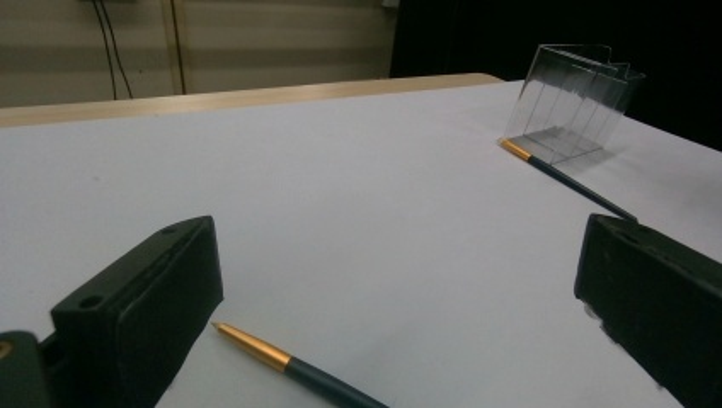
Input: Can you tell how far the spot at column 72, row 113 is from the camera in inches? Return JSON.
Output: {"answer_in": 14.2}
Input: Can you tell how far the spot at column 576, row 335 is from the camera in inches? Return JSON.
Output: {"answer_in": 7.8}
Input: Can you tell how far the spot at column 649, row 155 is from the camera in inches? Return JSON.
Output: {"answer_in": 17.1}
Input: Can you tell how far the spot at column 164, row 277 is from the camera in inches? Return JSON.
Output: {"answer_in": 2.6}
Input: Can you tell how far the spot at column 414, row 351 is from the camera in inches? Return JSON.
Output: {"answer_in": 7.0}
